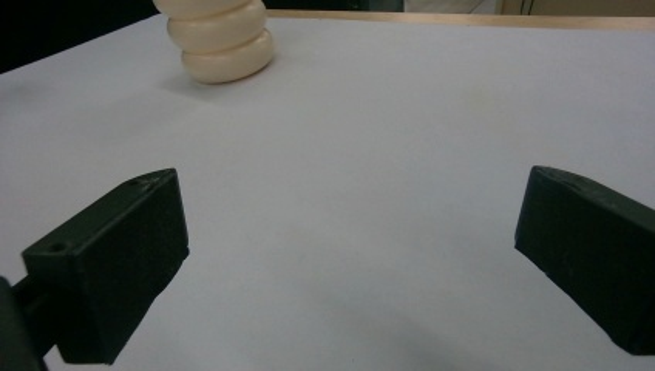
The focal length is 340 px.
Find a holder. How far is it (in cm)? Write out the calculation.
Location: (218, 39)
Opposite edges: (173, 41), (272, 41)
Size in pixels = 272 - 173 = 99 px
True size ~ 9.7 cm
Distance from the camera = focal length * true size / size in pixels = 340 * 9.7 / 99 = 33.3 cm
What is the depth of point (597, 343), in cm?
11.7
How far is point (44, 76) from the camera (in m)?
0.474
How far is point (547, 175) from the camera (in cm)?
8.0
